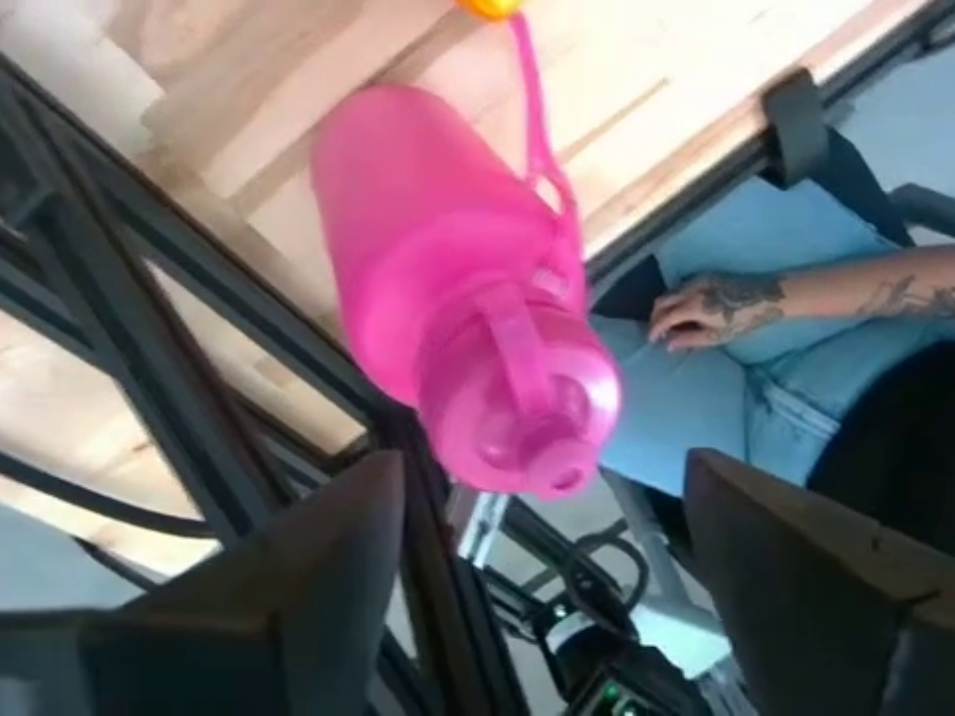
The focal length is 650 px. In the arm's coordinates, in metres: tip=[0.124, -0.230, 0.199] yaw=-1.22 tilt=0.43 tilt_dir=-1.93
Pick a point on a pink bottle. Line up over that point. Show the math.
Pink bottle: pixel (456, 251)
Spot straight below the gripper: (478, 349)
Error right in the picture: about 0.008 m (measured in the arm's xy plane; from this camera angle, the point appears left of the landing spot)
Error up in the picture: about 0.004 m
Picture right, in the arm's axes = (cos(yaw), sin(yaw)) = (cos(-1.22), sin(-1.22)) = (0.344, -0.939)
Picture up, in the arm's axes = (-sin(yaw), cos(yaw)) = (0.939, 0.344)
Move = error right * picture right + error up * picture up = 0.008 * (0.344, -0.939) + 0.004 * (0.939, 0.344) = (0.007, -0.006) m
New position = tip + move = (0.124, -0.230) + (0.007, -0.006) = (0.131, -0.236) m
Distance to move = sqrt(0.007^2 + (-0.006)^2) = 0.009 m
Lined up to begin with (within 0.02 m)? 0.009 < 0.02, so yes
